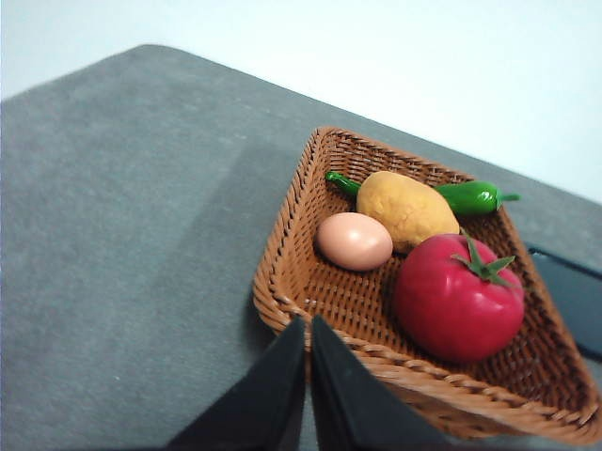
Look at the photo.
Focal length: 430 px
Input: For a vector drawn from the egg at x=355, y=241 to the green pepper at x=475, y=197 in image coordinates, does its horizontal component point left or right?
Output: Right
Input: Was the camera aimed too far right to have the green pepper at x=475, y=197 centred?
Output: No
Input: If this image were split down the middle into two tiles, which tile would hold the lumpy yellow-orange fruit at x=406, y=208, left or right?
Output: Right
